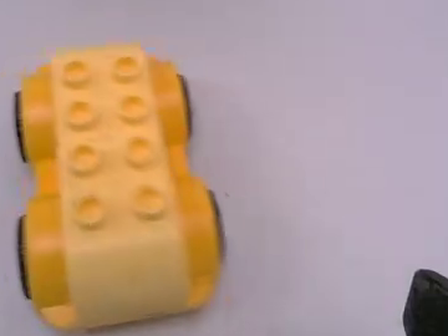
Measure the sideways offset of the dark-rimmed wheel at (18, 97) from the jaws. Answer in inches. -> Roughly 2.1 in to the left.
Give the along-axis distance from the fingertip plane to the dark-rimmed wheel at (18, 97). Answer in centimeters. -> About 9.1 cm.
